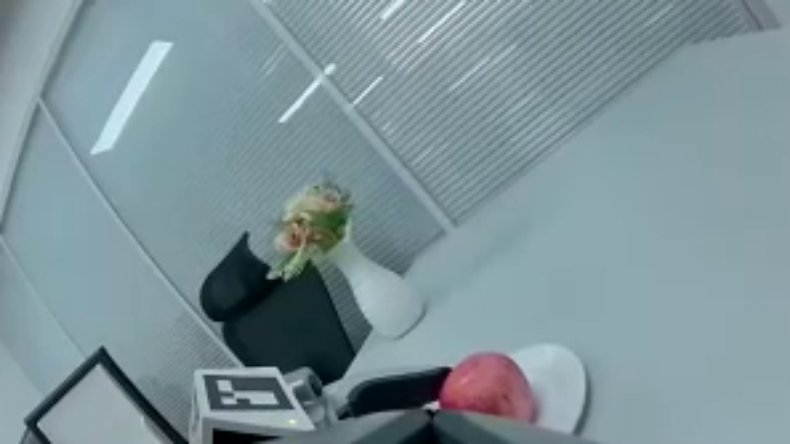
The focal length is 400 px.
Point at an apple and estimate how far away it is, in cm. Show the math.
Position in the image: (485, 381)
Edges: (448, 377), (529, 391)
Apparent size = sqrt((529 - 448)^2 + (391 - 377)^2) = 82 px
Actual size ≈ 6.1 cm
Depth = focal length * actual size / apparent size = 400 * 6.1 / 82 = 29.8 cm
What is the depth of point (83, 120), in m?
1.35
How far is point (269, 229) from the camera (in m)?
1.34
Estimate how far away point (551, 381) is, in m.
0.30
